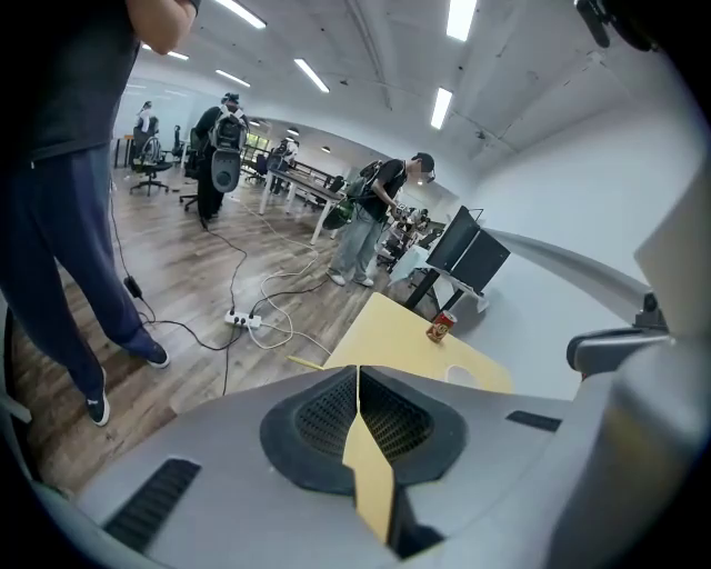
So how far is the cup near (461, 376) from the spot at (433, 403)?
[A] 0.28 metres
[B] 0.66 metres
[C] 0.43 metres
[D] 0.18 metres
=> [A]
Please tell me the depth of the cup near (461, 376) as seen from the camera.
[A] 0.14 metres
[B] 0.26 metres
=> [B]
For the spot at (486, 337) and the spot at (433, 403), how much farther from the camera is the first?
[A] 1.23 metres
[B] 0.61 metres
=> [A]
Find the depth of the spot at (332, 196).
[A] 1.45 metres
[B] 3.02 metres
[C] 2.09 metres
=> [C]
